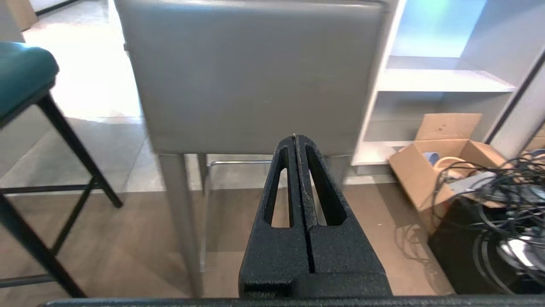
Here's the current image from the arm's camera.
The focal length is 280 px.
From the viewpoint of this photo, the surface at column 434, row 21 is 116.9 centimetres away.
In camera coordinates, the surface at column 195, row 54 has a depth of 39.0 centimetres.
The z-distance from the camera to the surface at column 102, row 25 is 282.9 centimetres.
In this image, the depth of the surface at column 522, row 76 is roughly 100.3 centimetres.
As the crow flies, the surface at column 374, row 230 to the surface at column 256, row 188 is 49.5 centimetres.
